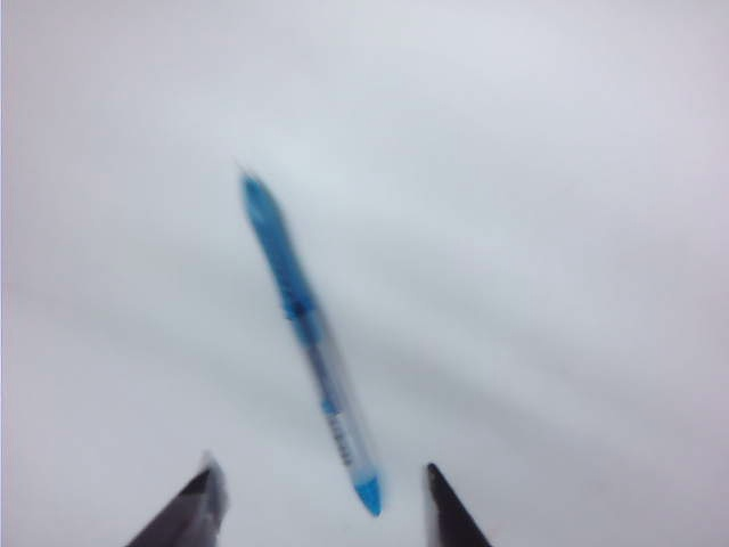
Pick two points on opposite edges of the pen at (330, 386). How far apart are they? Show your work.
True span ≈ 14.1 cm
Endpoints: (249, 175), (379, 513)
Span in pixels = sqrt((379 - 249)^2 + (513 - 175)^2) = 362 px
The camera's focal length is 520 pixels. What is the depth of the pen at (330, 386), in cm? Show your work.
Depth = focal length * true span / span in pixels = 520 * 14.1 / 362 = 20.3 cm
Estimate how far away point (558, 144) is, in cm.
17.4
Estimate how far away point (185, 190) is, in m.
0.189
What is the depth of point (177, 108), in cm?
18.2
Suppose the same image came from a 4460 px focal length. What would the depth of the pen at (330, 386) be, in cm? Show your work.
Depth = focal length * true span / span in pixels = 4460 * 14.1 / 362 = 173.7 cm
